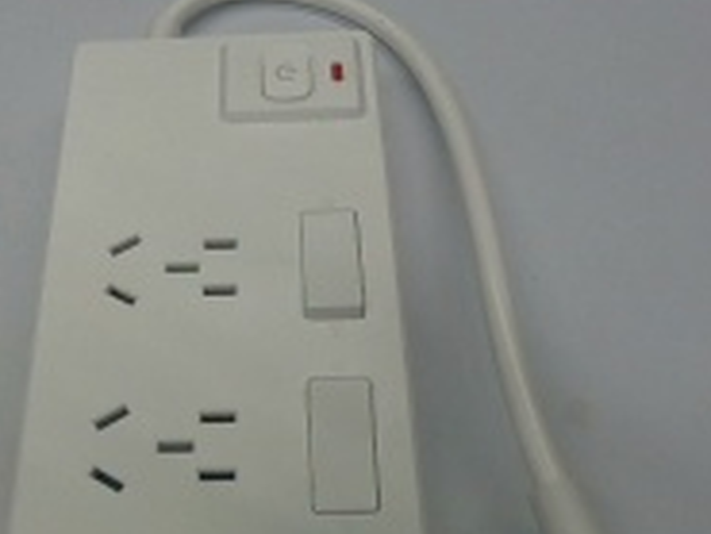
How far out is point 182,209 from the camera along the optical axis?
7.98 inches

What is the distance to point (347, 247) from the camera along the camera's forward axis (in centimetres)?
19.9

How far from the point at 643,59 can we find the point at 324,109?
11.0cm

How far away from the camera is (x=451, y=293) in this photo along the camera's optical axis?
0.732 ft

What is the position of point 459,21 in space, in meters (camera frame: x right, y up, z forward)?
(0.032, 0.078, 0.273)

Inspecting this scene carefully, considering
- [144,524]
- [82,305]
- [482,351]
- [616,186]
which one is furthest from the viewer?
[616,186]

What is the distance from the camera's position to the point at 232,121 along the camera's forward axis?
0.217 meters

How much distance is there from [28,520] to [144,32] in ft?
0.536

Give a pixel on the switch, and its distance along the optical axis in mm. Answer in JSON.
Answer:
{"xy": [282, 74], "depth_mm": 223}

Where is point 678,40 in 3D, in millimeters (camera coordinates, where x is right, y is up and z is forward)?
(99, 70, 273)

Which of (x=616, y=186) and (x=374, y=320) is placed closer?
(x=374, y=320)

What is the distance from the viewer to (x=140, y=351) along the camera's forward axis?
0.183 metres

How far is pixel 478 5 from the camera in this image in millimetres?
277

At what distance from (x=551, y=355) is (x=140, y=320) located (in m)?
0.103

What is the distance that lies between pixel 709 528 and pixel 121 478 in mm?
132

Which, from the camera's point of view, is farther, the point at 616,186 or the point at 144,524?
the point at 616,186

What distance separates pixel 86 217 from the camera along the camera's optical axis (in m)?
0.201

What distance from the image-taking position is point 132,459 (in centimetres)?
17.1
